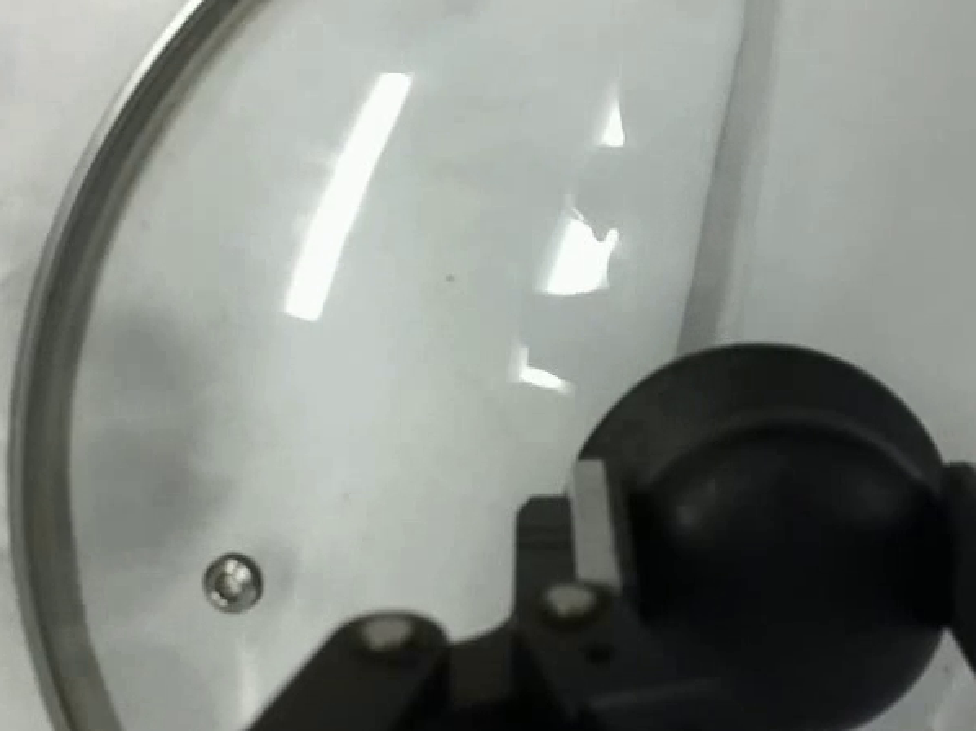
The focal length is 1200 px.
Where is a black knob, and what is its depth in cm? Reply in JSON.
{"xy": [779, 519], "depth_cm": 15.5}
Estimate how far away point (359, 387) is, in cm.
21.0
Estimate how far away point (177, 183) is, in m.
0.205
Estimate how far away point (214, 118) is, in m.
0.204
